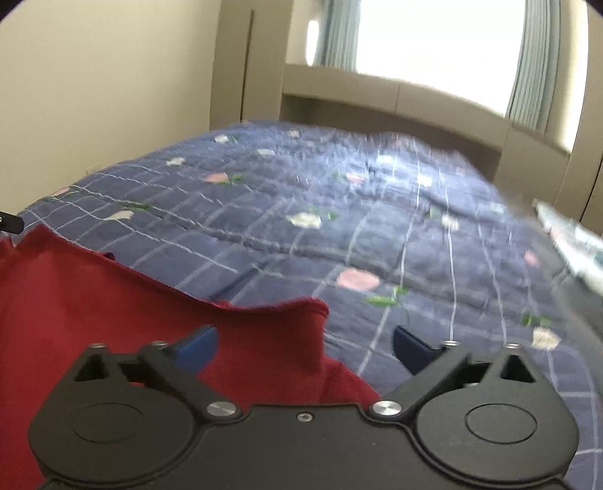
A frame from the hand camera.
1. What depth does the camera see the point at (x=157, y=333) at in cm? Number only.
19.6
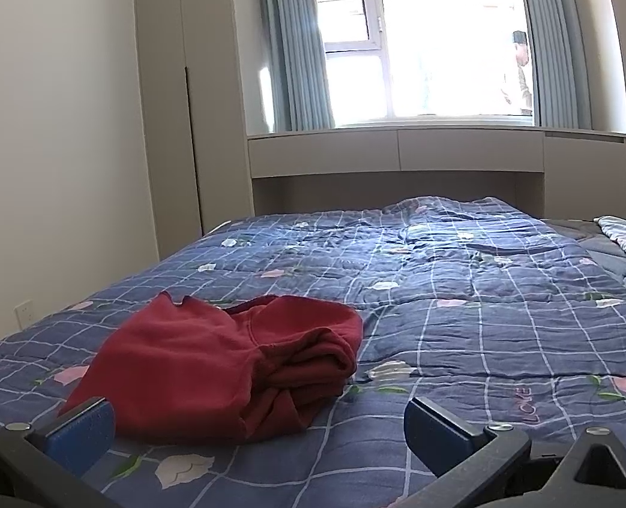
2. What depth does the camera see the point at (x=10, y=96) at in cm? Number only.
126.6
